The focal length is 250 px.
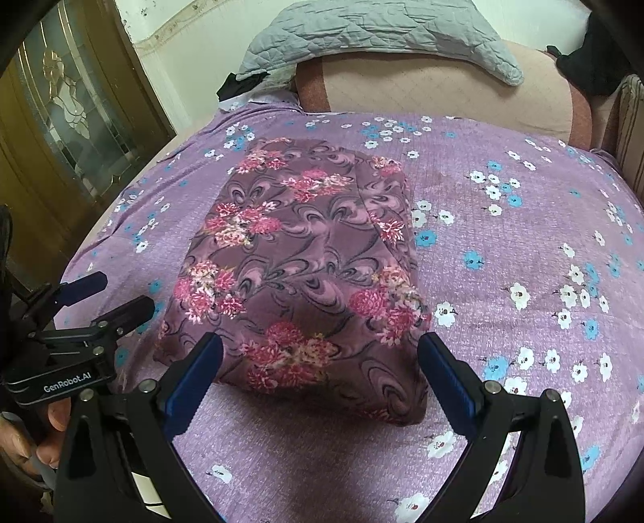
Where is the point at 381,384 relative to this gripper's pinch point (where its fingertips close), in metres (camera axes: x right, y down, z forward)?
(0.035, 0.033, 0.000)

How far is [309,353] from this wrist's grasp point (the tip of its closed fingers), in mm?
32

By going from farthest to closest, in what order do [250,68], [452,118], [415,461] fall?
[250,68], [452,118], [415,461]

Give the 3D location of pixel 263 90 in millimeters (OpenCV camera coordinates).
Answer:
(-161, -500, 567)

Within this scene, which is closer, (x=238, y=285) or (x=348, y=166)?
(x=238, y=285)

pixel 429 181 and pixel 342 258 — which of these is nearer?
pixel 342 258

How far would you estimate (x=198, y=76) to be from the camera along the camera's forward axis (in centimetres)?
79.0

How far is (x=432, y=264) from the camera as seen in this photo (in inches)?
8.36

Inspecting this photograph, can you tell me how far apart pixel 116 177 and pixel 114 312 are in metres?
1.12

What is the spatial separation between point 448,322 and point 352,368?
9.3cm

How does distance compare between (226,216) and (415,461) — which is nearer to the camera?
(415,461)

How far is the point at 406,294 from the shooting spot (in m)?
0.15

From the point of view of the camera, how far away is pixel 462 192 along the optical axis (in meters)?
0.26

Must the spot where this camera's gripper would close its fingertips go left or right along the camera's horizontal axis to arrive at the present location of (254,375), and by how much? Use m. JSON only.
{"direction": "left", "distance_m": 0.044}

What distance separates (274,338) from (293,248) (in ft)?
0.23

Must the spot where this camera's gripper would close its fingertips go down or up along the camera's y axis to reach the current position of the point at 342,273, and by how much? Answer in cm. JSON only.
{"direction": "up", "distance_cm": 3.1}

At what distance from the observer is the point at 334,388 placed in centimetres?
13.2

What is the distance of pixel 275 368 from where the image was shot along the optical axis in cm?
14.8

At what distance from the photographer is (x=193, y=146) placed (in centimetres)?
54.3

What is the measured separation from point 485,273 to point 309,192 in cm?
18.7

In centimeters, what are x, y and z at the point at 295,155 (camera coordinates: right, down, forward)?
(-3.0, -13.4, 28.0)

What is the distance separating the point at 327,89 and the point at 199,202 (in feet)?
1.32

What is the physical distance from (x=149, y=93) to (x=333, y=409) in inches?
55.23

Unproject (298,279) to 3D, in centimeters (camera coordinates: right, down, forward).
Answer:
(-1.6, 1.0, 17.7)

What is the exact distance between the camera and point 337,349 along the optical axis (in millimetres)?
152

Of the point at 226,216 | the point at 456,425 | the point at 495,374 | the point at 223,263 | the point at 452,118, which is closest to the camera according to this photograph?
the point at 456,425

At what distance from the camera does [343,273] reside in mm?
173
